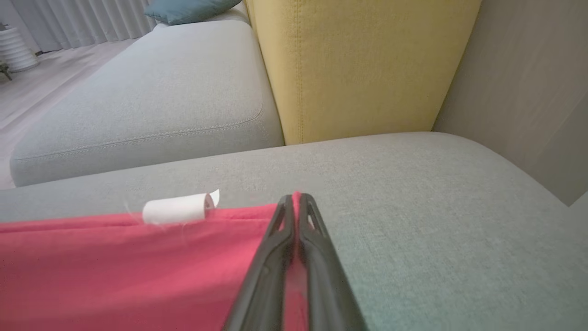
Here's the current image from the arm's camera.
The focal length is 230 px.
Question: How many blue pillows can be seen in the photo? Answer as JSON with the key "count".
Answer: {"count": 1}

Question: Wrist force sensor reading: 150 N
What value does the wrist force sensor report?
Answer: The wrist force sensor reports 150 N.

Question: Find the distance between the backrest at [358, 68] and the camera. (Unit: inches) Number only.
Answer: 13.5

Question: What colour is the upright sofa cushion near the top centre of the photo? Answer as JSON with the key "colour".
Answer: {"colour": "yellow"}

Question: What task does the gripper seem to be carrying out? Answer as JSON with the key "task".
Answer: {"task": "gripping and handling a piece of fabric on a sofa"}

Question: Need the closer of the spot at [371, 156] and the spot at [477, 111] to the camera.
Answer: spot at [371, 156]

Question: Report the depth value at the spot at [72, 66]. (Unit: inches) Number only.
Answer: 81.8

